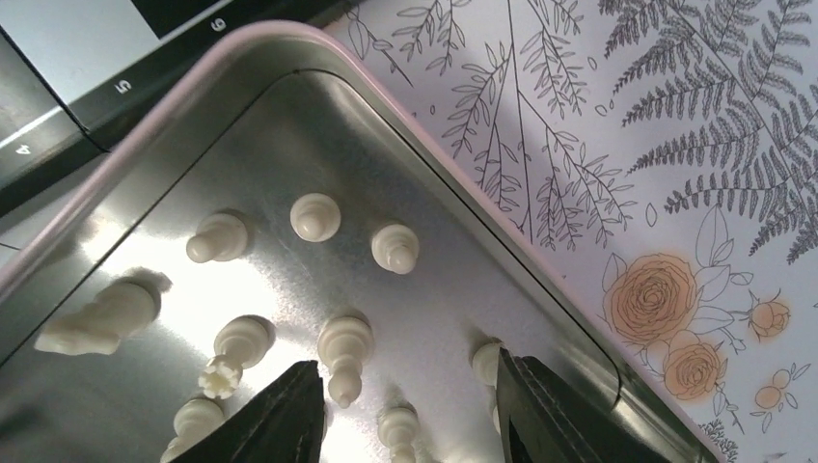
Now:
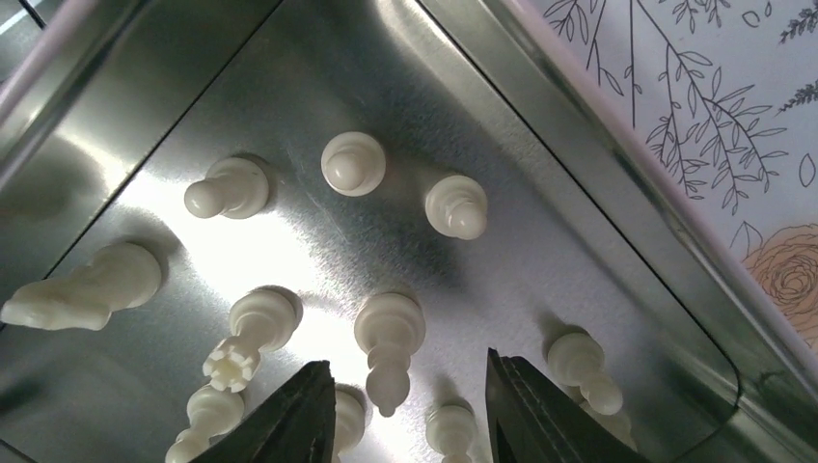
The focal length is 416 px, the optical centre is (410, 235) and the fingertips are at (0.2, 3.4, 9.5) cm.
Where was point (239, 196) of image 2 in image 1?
[226, 244]
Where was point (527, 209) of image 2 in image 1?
[451, 249]
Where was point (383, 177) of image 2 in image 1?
[339, 226]
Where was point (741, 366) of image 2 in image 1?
[618, 363]
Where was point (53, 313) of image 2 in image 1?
[76, 341]
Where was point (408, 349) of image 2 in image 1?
[361, 360]
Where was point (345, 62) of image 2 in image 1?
[310, 140]
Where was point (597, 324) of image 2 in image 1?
[509, 335]
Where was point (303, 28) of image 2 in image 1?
[277, 117]
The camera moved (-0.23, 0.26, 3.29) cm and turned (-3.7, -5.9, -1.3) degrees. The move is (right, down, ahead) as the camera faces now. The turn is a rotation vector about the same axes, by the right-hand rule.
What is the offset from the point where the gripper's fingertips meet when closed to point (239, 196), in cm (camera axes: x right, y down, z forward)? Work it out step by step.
In image 1: (226, 244)
Lens distortion: small
Without the rotation = (226, 244) rotated by (3.7, 5.9, 1.3) degrees = (275, 214)
Disparity in x = 275 − 239 = 36 px
Pixels from centre = 275 − 410 = -135 px
Depth = (focal length × move right − pixels from centre × move ahead) / disparity = (416 × (-0.23) − (-135) × 3.29) / 36 = (-95.68 − (-444.15)) / 36 = 348.47 / 36 = 9.7 cm
Right of the camera = (x − centre x) × depth / focal length = (239 − 410) × 9.7 / 416 = -4.0 cm
Down from the camera = (y − centre y) × depth / focal length = (196 − 235) × 9.7 / 416 = -0.9 cm
Offset = (right, down, depth) − fingertips = (-4.0, -0.9, 9.7) − (0.2, 3.4, 9.5) = (-4.2, -4.3, 0.2) cm
Between the fingers? no
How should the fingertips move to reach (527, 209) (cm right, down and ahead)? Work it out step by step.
In image 1: (451, 249)
Lens distortion: small
Without the rotation = (451, 249) rotated by (3.7, 5.9, 1.3) degrees = (495, 224)
Disparity in x = 495 − 527 = -32 px
Pixels from centre = 495 − 410 = 85 px
Depth = (focal length × move right − pixels from centre × move ahead) / disparity = (416 × (-0.23) − 85 × 3.29) / (-32) = (-95.68 − 279.65) / (-32) = -375.33 / (-32) = 11.7 cm
Right of the camera = (x − centre x) × depth / focal length = (527 − 410) × 11.7 / 416 = 3.3 cm
Down from the camera = (y − centre y) × depth / focal length = (209 − 235) × 11.7 / 416 = -0.7 cm
Offset = (right, down, depth) − fingertips = (3.3, -0.7, 11.7) − (0.2, 3.4, 9.5) = (3.1, -4.1, 2.2) cm
Between the fingers? no
